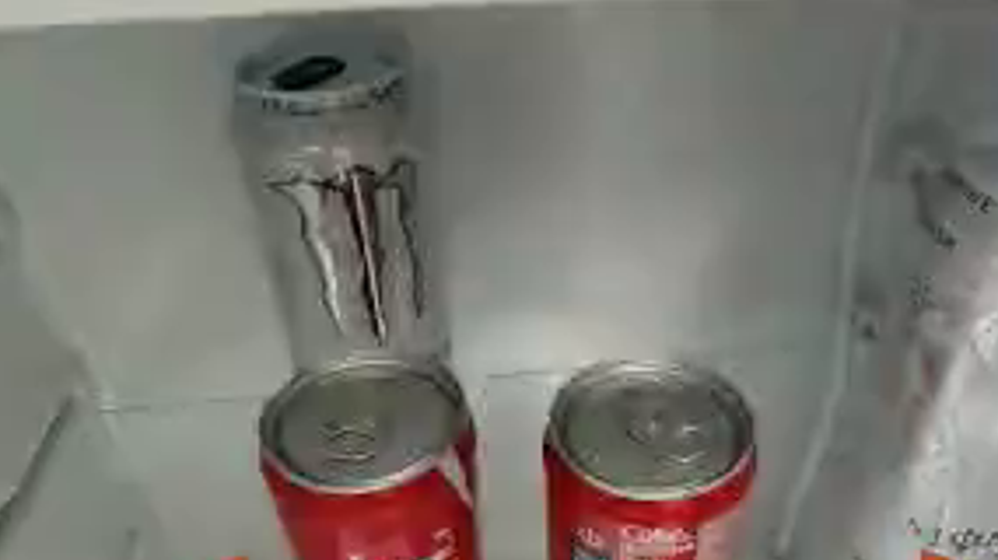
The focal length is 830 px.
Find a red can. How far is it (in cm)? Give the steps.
Pixel: (369, 439)
Edge pixels: (288, 533), (474, 525)
Size in pixels = sqrt((474 - 288)^2 + (533 - 525)^2) = 186 px
Real size ≈ 4.8 cm
Distance from the camera = focal length * real size / size in pixels = 830 * 4.8 / 186 = 21.4 cm
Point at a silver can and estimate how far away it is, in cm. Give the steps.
Pixel: (320, 106)
Edge pixels: (258, 215), (418, 191)
Size in pixels = sqrt((418 - 258)^2 + (215 - 191)^2) = 162 px
Real size ≈ 5.2 cm
Distance from the camera = focal length * real size / size in pixels = 830 * 5.2 / 162 = 26.6 cm
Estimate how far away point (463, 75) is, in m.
0.318
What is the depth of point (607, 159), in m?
0.347
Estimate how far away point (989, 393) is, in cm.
22.9
